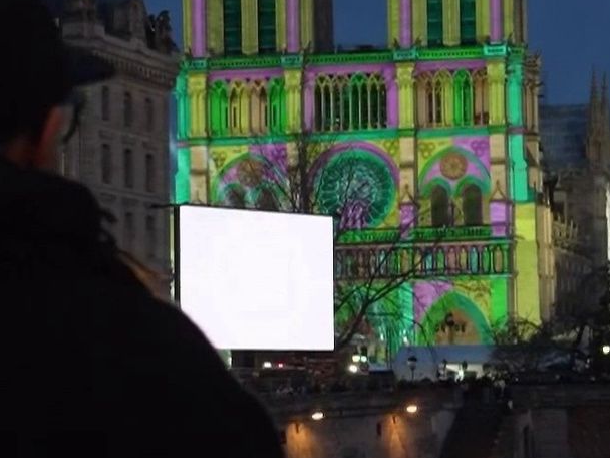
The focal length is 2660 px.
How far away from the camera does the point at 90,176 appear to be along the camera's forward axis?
236ft

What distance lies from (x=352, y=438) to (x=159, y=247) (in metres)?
27.4

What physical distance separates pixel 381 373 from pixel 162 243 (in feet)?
24.2

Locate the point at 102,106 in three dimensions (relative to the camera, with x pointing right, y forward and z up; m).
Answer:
(-5.56, 73.14, 3.35)

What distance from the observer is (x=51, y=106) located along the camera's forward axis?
130 inches

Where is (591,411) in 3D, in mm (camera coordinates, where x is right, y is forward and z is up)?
(7001, 65035, -4450)

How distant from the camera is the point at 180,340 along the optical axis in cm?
295

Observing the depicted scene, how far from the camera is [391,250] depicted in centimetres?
7763

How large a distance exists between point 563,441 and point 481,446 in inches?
268

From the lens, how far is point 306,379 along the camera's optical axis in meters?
60.3

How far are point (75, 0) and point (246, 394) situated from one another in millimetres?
72560

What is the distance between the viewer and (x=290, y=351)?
5344 centimetres

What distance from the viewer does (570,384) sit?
69153 mm

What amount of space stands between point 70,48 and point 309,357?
55.7 meters

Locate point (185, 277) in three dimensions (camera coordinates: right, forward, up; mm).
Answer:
(-2249, 49964, -912)

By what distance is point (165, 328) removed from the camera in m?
2.96

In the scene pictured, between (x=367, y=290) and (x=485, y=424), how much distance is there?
9353 millimetres

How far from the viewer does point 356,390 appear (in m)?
56.7
